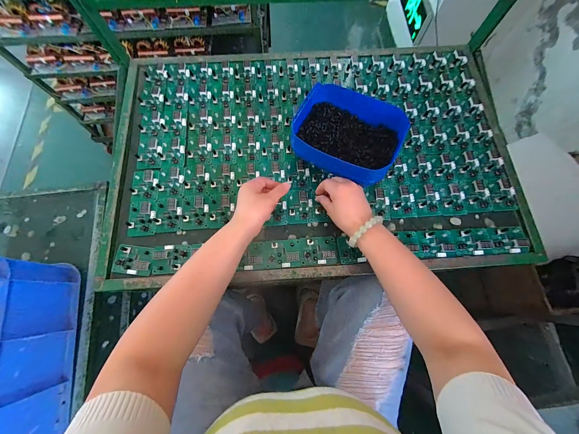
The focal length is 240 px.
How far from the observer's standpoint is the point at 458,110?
0.525m

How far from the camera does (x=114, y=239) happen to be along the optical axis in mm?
435

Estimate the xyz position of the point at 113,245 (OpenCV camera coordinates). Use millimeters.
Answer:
(-311, 50, 431)

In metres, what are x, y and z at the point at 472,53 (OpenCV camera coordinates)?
(0.427, -0.381, 0.569)

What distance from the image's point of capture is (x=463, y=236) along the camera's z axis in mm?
441

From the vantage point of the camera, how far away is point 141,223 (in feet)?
1.449

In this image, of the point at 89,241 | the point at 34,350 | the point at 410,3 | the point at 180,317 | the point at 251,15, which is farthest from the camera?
the point at 410,3

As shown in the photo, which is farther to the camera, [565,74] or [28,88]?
[28,88]

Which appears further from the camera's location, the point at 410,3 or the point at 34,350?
the point at 410,3

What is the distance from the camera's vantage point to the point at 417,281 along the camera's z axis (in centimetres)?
33.3

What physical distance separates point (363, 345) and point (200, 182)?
41.8cm

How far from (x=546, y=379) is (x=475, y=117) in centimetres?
79.6

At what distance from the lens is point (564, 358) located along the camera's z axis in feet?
2.489

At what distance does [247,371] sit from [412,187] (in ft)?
1.656

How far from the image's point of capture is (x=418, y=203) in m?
0.463

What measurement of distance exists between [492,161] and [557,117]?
66.0 cm

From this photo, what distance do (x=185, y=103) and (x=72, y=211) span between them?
33.2 cm

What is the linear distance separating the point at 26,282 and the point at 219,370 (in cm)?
34.1

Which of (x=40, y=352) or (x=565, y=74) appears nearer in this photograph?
(x=40, y=352)

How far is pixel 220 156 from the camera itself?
1.601ft

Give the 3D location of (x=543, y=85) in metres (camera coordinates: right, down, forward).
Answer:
(0.909, -0.470, 0.870)

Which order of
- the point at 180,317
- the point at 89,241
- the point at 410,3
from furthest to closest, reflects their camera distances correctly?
the point at 410,3, the point at 89,241, the point at 180,317

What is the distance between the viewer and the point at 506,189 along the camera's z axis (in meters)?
0.462
